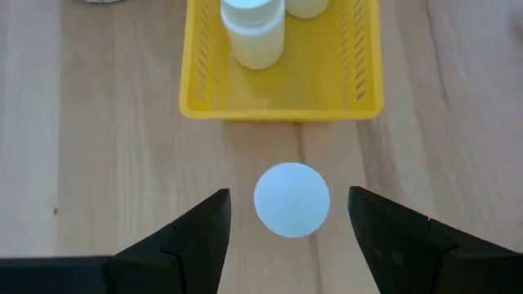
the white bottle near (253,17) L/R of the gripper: left
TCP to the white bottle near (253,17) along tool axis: 0.071 m
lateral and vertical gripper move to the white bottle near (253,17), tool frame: left 0.016 m, then up 0.075 m
